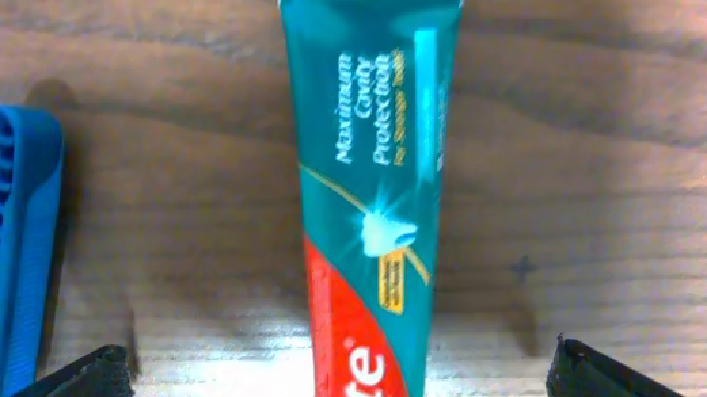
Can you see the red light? No.
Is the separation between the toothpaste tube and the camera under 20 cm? Yes.
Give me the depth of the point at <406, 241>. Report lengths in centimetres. ~7.8 cm.
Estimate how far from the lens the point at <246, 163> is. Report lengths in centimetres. ~9.0 cm.
